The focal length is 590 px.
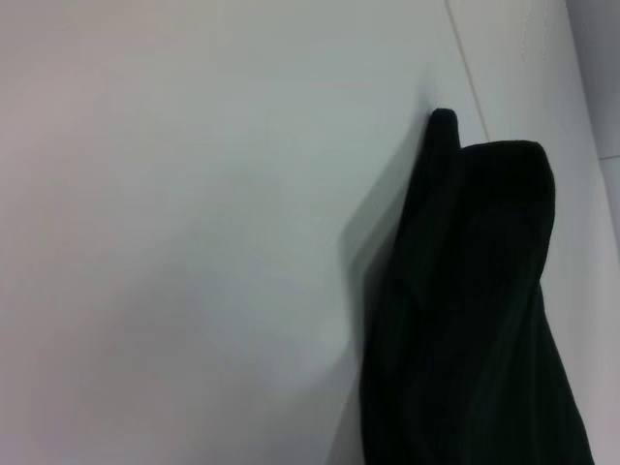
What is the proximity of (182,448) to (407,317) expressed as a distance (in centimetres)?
11.2

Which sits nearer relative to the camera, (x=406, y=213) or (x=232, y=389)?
(x=232, y=389)

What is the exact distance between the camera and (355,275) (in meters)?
0.209

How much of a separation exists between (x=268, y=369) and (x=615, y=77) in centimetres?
92.1

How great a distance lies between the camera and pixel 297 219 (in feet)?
0.595

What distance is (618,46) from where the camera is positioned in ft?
2.853

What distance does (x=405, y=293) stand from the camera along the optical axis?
0.219m

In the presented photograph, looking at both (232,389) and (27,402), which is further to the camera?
(232,389)

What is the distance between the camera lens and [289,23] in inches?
7.50

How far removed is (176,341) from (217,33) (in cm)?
8.2

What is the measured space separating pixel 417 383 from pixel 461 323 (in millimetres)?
31

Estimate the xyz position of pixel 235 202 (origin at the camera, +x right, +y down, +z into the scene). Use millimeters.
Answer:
(-18, -9, 156)

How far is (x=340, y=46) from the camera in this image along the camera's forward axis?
0.220 metres

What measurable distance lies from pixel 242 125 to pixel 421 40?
0.565 feet

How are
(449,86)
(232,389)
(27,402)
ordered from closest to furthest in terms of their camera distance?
(27,402)
(232,389)
(449,86)

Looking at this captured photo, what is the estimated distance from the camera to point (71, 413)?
109mm

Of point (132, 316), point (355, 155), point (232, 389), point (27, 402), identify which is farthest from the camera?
point (355, 155)

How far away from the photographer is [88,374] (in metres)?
0.112

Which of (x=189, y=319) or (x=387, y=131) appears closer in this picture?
(x=189, y=319)

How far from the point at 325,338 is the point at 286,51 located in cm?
9.1

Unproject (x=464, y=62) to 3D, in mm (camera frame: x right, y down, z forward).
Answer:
(99, -106, 364)

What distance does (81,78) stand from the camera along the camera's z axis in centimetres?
11.9

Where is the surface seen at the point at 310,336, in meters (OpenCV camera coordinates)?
(0.002, 0.031, 0.179)
